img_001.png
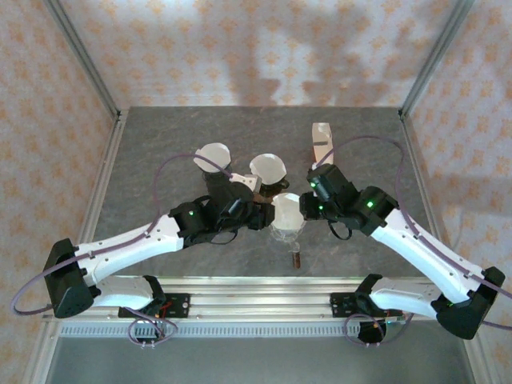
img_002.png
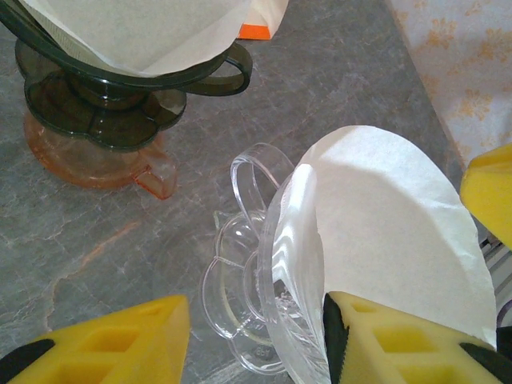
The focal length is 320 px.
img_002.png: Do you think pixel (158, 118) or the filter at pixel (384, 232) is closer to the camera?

The filter at pixel (384, 232)

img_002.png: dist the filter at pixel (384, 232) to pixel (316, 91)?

30.6 cm

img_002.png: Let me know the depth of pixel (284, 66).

40.2 cm

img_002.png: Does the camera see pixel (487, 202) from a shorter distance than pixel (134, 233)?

Yes

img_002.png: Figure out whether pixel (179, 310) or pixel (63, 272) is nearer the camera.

Pixel (179, 310)

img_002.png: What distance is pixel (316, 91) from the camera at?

41.7 cm

